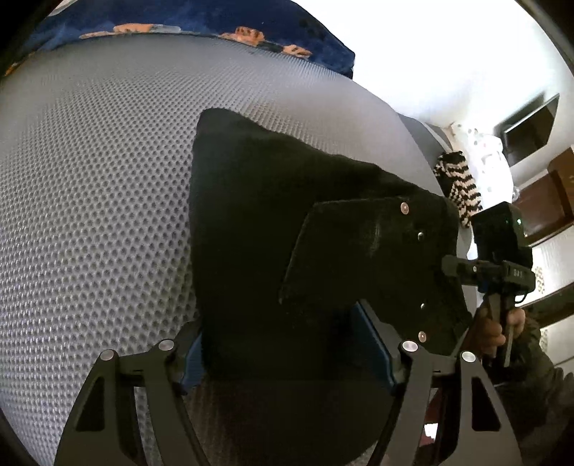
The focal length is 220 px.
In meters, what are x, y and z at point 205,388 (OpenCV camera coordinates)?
(-0.045, 0.081, 0.097)

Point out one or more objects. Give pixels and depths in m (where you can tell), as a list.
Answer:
- folded black pants [287,215]: 0.134 m
- grey mattress [90,179]

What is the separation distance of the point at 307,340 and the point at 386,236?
0.293 feet

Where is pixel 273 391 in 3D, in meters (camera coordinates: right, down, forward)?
(-0.007, 0.085, 0.103)

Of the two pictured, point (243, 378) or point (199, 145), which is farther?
point (199, 145)

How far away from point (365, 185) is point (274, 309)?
10.9 centimetres

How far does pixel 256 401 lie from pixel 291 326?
0.164ft

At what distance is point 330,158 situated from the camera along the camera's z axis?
6.08 inches

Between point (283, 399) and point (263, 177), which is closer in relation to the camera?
point (283, 399)

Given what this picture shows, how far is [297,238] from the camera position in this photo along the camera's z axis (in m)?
0.131

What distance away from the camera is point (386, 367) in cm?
6.6

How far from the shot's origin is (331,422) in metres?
0.100

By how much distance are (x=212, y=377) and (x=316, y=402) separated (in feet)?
0.204

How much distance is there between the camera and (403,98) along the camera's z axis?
1.651ft

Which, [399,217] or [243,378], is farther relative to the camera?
[399,217]

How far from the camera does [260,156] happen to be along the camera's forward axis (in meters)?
0.141

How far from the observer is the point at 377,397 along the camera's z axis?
10.9 centimetres

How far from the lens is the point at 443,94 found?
48.3cm
